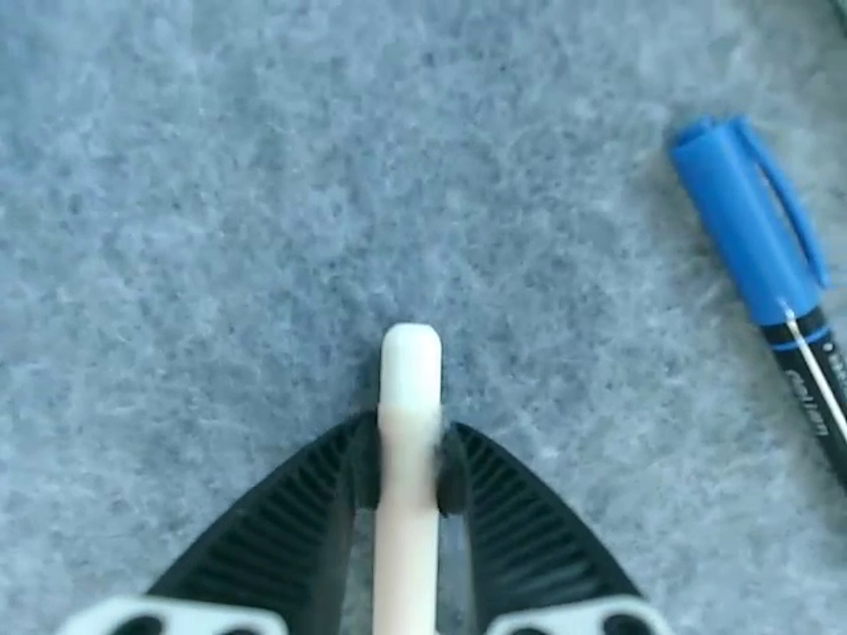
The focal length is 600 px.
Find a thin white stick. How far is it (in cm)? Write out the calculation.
Position in the image: (408, 364)
Edges: (381, 478), (435, 479)
Span in the image = √((435 - 381)² + (479 - 478)²) = 54 px
Real span ≈ 1.0 cm
Depth = focal length × real span / span in the image = 600 × 1.0 / 54 = 11.1 cm
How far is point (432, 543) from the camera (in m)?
0.113
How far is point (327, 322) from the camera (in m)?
0.116
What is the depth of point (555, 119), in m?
0.114
